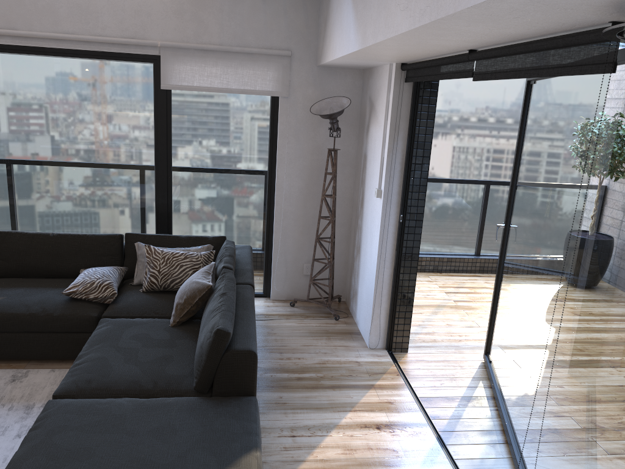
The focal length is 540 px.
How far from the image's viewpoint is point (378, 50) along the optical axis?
9.14ft

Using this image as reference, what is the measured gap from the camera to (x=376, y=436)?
3.01 metres

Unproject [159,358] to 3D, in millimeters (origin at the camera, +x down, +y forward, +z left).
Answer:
(628, 2950, 833)

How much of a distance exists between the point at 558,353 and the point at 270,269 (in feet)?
9.60

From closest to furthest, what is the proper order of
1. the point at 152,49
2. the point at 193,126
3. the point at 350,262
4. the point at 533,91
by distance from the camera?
the point at 533,91
the point at 152,49
the point at 193,126
the point at 350,262

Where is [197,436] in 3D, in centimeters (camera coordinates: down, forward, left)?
(82, 230, 49)

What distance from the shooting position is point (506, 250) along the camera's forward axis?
3.72 metres

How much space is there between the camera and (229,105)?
4.53 meters

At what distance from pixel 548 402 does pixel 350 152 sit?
109 inches

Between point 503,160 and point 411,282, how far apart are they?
3835 centimetres

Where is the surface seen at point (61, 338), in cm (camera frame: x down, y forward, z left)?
(62, 352, 163)

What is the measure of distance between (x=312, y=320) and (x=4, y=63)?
3.18 meters

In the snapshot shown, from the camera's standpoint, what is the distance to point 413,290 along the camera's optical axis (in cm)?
400

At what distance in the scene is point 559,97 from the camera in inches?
110

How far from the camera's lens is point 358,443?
294cm

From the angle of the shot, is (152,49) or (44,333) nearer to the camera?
(44,333)

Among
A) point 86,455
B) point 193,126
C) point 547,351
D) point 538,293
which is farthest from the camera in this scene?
point 193,126

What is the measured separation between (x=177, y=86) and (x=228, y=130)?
0.53 m

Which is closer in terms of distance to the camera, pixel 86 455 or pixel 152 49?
pixel 86 455

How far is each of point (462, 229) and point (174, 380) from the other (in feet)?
14.0

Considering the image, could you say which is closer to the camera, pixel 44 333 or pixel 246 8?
pixel 44 333

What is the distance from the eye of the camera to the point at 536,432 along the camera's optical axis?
102 inches

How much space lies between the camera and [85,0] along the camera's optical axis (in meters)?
4.12
